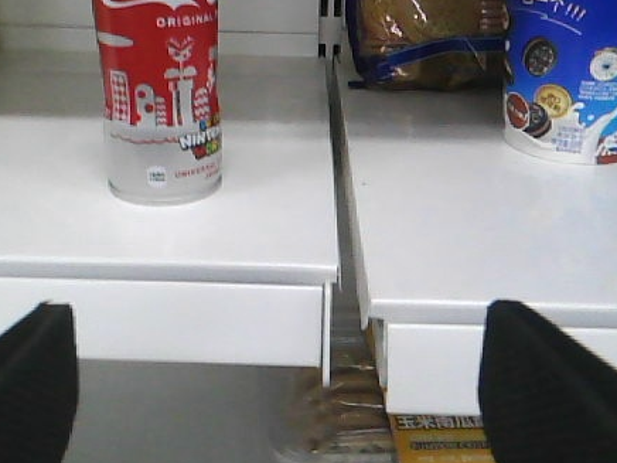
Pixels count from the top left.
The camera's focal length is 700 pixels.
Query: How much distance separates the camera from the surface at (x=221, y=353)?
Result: The surface at (x=221, y=353) sits about 255 millimetres away.
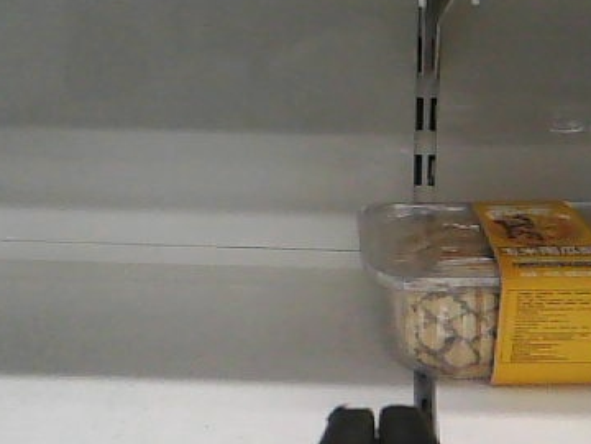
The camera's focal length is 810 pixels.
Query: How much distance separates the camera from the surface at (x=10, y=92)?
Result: The surface at (x=10, y=92) sits about 733 millimetres away.
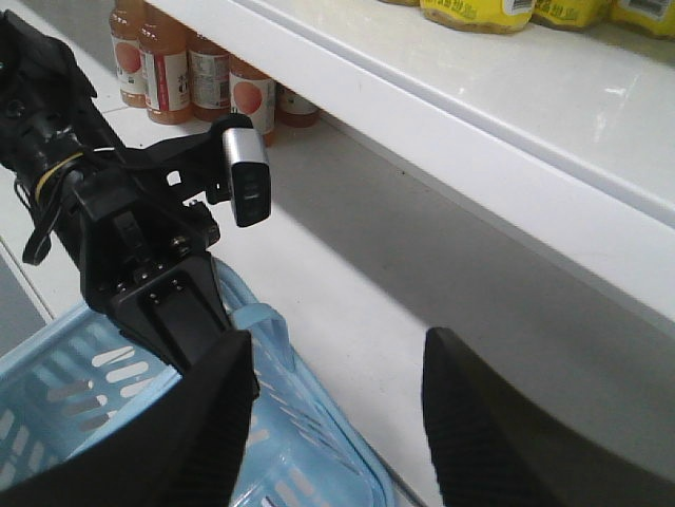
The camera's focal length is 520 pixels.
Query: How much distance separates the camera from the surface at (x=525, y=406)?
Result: The surface at (x=525, y=406) sits about 85 millimetres away.
